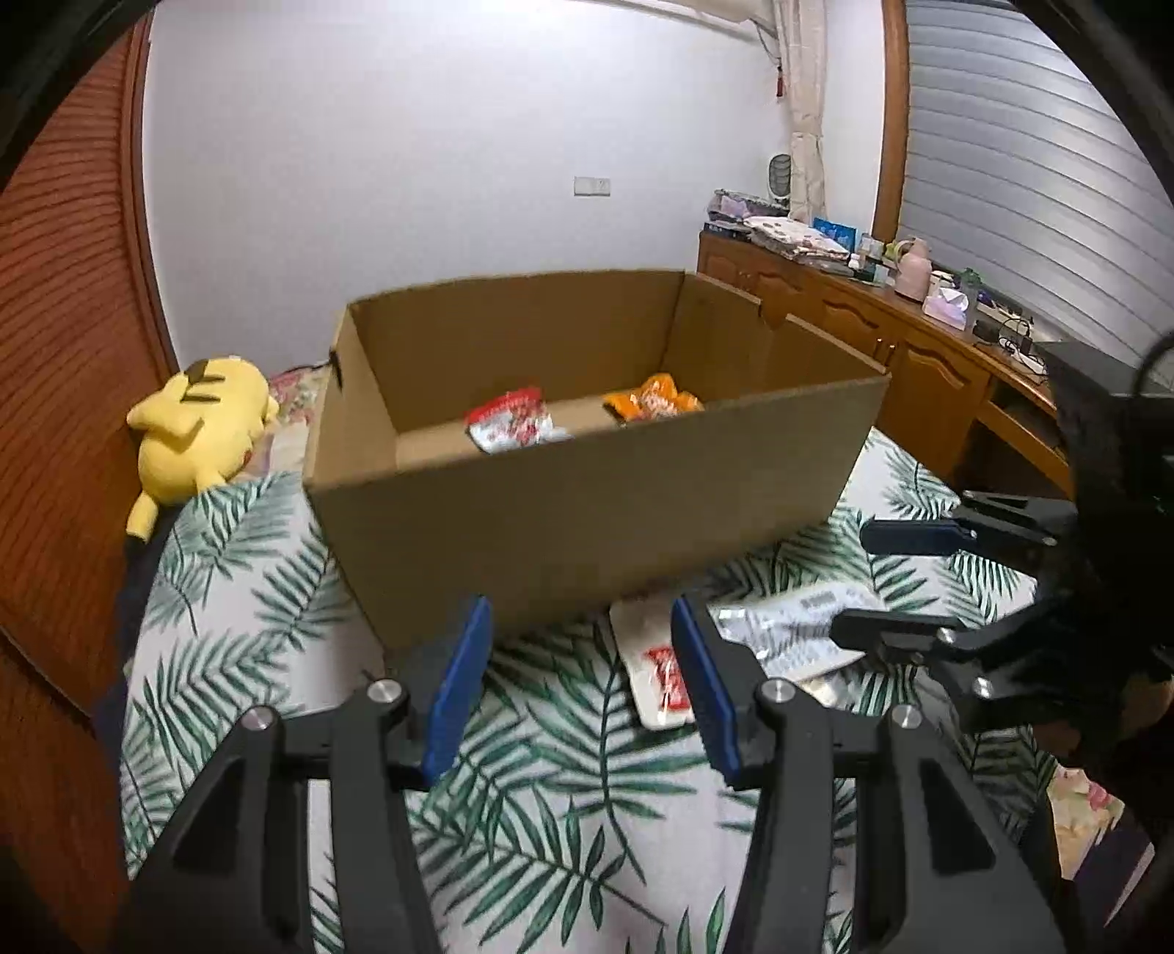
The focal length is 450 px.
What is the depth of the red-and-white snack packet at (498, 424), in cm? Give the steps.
Actual size ≈ 7.0 cm
Edge pixels: (467, 433), (548, 411)
Apparent size = √((548 - 467)² + (433 - 411)²) = 84 px
Distance = focal length × actual size / apparent size = 450 × 7.0 / 84 = 37.5 cm
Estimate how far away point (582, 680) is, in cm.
20.8
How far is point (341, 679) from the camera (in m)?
0.194
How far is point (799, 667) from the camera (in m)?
0.196
